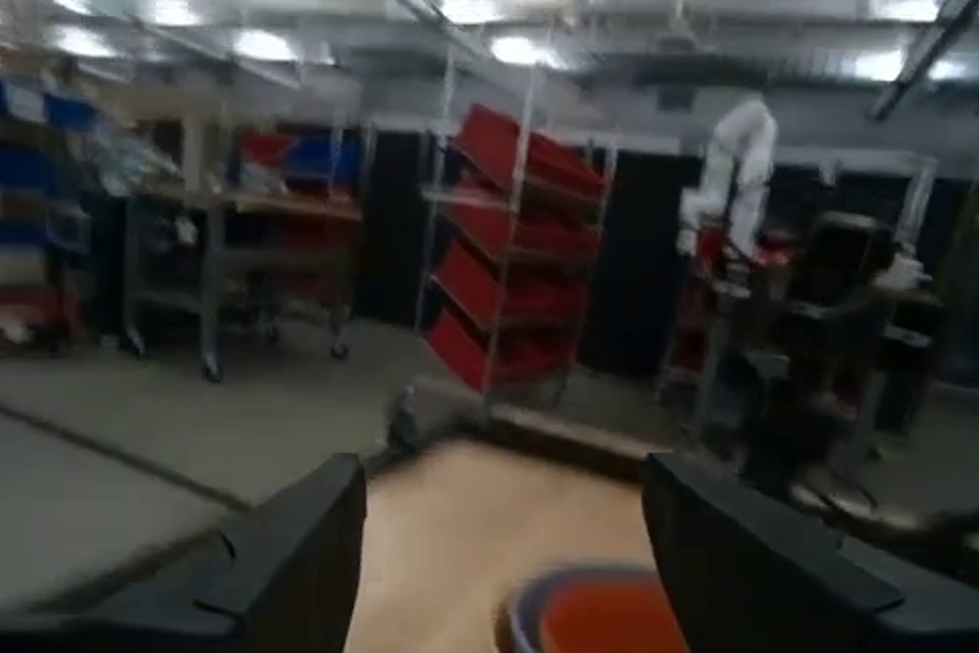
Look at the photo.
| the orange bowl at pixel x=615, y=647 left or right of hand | Right |
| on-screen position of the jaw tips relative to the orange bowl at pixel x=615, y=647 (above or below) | Above |
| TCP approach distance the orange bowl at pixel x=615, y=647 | 0.199 meters |
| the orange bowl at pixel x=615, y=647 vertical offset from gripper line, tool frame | 0.220 meters down |
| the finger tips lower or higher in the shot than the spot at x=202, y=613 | Higher |
